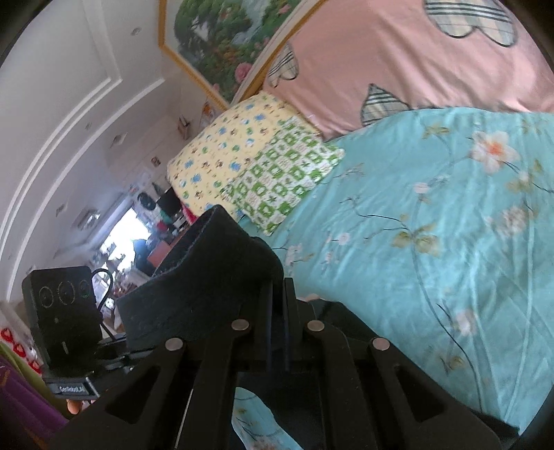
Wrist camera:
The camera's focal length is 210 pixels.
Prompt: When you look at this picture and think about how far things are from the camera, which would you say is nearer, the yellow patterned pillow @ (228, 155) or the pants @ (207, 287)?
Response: the pants

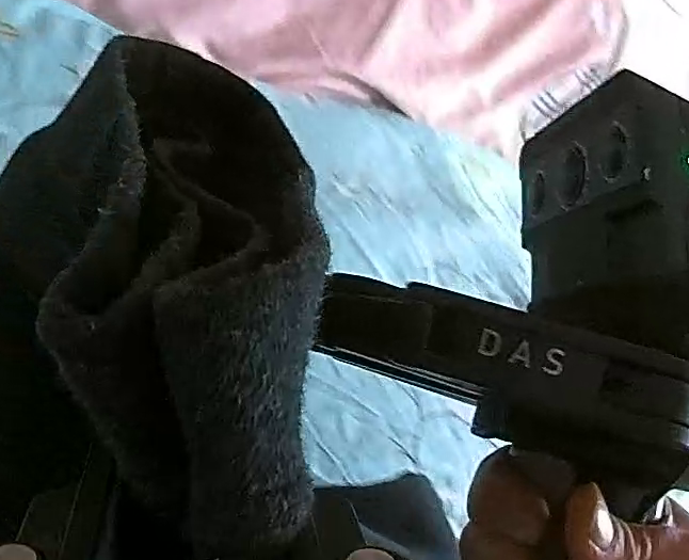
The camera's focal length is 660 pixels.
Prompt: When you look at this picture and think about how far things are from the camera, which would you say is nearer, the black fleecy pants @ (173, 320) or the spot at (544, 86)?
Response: the black fleecy pants @ (173, 320)

